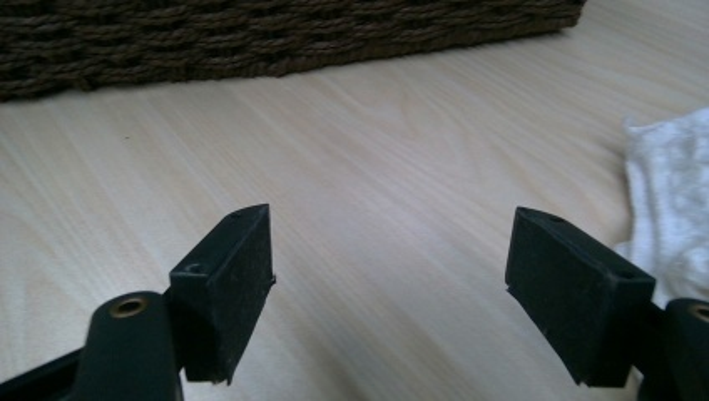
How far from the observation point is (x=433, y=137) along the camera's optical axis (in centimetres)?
18.3

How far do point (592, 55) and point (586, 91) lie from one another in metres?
0.037

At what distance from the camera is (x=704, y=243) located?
13.9cm

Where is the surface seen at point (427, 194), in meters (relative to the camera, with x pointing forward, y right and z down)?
(0.164, 0.033, -0.003)

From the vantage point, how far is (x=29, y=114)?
0.603ft

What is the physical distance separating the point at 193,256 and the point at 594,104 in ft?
0.720

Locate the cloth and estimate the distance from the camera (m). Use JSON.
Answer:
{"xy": [673, 208], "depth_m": 0.149}

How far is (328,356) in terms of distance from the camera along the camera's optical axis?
0.412 ft

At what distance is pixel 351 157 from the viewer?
17.4 centimetres

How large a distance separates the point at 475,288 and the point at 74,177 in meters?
0.180

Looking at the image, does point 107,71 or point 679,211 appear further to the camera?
point 107,71

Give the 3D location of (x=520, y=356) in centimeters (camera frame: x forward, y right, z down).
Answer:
(12.7, 5.9, 5.5)

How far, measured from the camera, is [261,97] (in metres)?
0.195

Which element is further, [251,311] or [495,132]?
[495,132]

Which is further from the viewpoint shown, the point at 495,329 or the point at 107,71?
the point at 107,71

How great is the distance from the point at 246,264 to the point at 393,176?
10.3 centimetres

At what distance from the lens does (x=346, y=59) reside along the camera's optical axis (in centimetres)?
21.0

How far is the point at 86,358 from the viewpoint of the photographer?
0.162 feet
